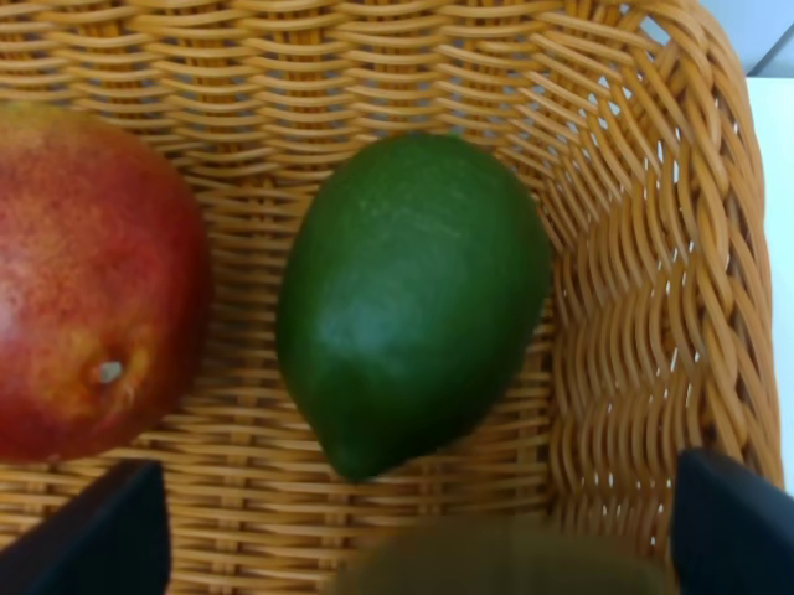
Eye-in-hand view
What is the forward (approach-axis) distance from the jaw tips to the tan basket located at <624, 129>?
3.0 in

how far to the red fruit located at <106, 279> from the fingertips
2.7 in

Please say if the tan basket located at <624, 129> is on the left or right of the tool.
Right

